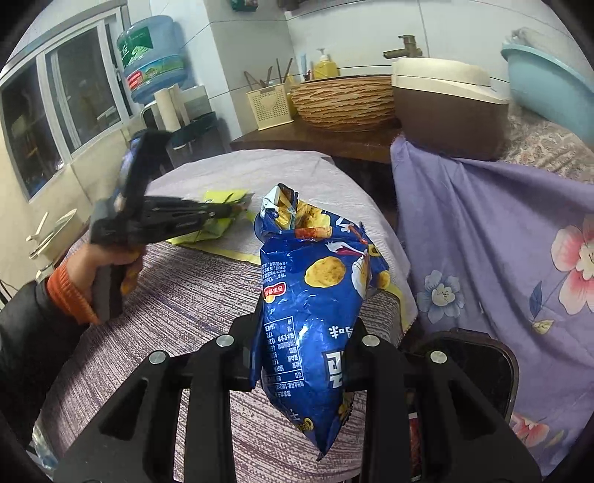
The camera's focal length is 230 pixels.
Input: Would you say the point at 355,340 sits under 4.2in away from the camera?
Output: Yes
Input: If I'm looking through this camera, how far away is the point at 136,305? Answer in a sentence.
Output: I'd say 9.0in.
Input: Distance of the point at 358,51 from the lens? Tell me briefly.
Output: Somewhere near 24.9in.
